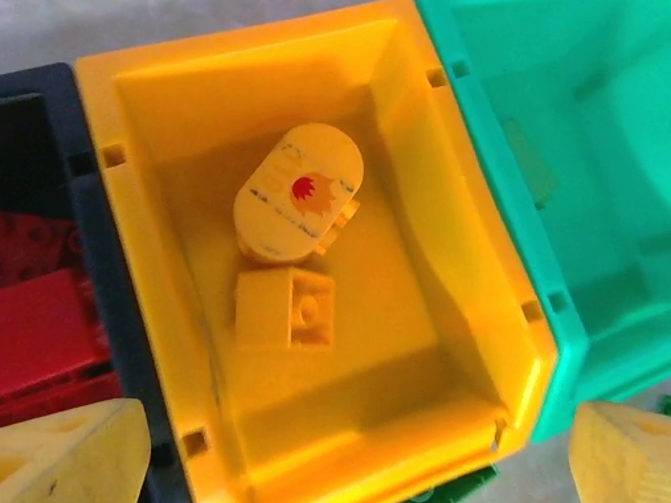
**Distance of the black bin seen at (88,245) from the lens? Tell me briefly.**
I'd say 16 cm.

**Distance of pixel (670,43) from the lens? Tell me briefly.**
I'd say 22 cm.

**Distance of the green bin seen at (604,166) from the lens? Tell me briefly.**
I'd say 27 cm.

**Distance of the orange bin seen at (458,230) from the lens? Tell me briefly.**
I'd say 19 cm.

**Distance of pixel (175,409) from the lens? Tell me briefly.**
I'd say 15 cm.

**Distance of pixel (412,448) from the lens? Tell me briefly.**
I'd say 19 cm.

